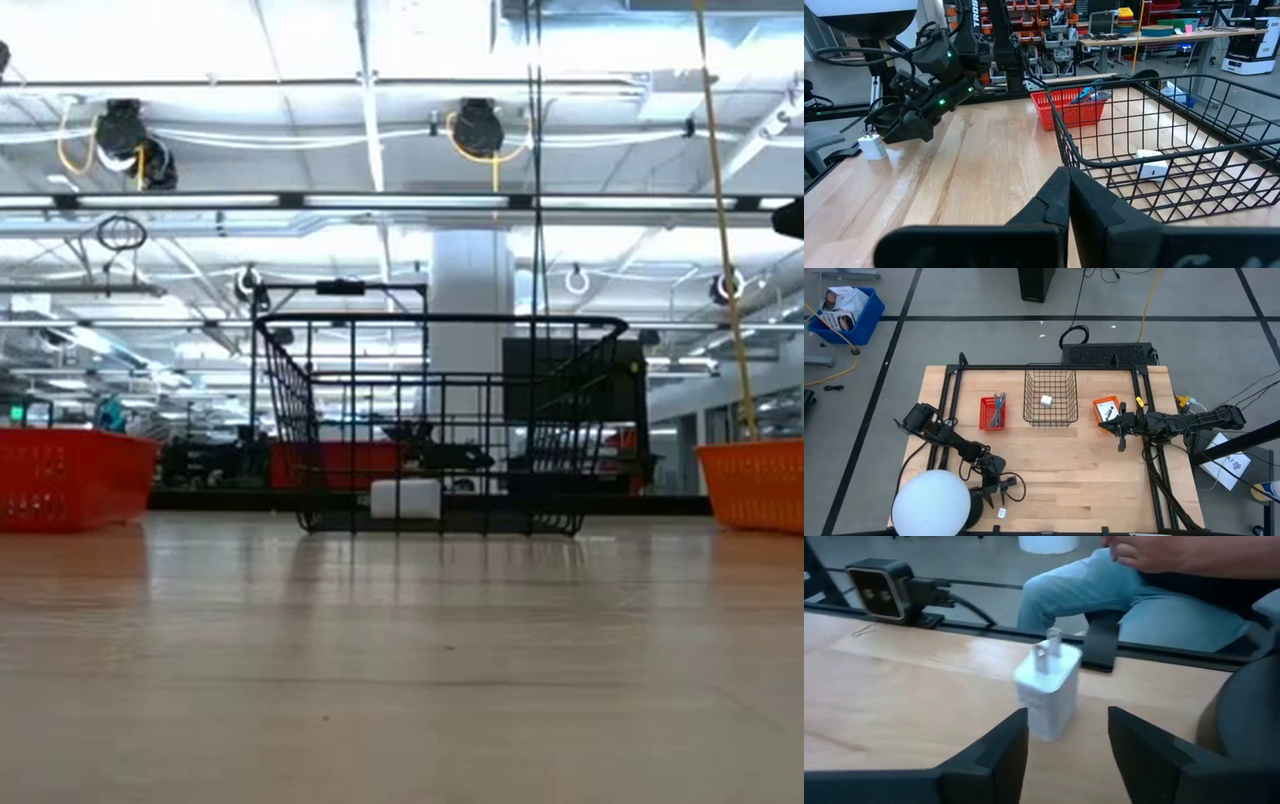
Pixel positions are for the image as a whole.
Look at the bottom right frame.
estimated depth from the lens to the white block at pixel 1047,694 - 10.8cm
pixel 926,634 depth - 21.4cm
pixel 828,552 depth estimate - 268.0cm
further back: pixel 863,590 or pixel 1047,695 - pixel 863,590
